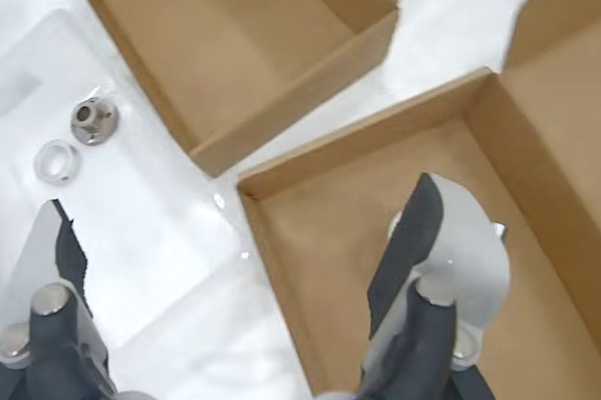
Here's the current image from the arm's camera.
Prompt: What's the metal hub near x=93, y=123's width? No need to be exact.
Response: 5 centimetres

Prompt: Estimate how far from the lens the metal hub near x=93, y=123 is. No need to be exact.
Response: 39 centimetres

